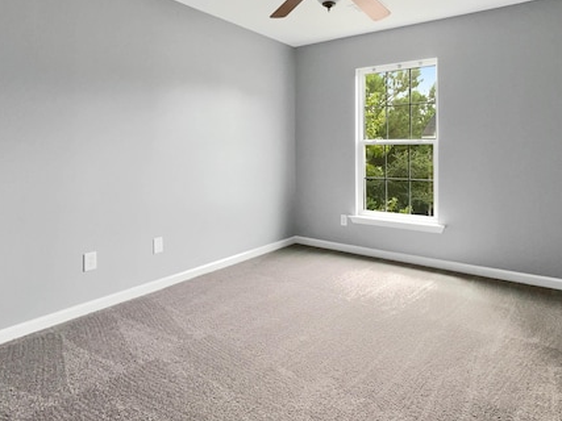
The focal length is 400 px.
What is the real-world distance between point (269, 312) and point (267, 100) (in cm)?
255

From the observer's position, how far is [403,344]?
2387mm

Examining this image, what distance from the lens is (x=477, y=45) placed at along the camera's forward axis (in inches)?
137

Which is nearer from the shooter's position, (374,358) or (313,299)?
(374,358)

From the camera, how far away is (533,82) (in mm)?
3186

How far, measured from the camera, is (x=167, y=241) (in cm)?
362

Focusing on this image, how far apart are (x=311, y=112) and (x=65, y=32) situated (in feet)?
8.74

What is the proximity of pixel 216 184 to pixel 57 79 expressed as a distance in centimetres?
161

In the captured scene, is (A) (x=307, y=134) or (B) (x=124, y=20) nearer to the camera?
(B) (x=124, y=20)

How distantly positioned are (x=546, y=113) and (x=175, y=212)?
3323 mm

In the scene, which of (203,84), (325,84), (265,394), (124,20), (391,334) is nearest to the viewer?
(265,394)

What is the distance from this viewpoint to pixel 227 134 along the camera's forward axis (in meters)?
4.09

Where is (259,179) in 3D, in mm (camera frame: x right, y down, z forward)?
(-222, -350, 4523)

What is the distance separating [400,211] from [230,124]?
2030 mm

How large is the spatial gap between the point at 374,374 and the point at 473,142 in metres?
2.51

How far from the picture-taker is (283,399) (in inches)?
75.4

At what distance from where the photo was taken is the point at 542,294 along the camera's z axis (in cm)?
310

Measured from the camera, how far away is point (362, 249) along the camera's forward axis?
4.47 m

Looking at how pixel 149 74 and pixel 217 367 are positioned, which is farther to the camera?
pixel 149 74

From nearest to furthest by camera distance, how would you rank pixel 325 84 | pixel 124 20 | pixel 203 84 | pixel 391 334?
1. pixel 391 334
2. pixel 124 20
3. pixel 203 84
4. pixel 325 84

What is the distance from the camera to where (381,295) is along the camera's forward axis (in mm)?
3213

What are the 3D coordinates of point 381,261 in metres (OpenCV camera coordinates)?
(1.09, 0.55, 4.22)

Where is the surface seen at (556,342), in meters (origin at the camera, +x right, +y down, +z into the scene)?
(1.69, 0.82, 2.31)
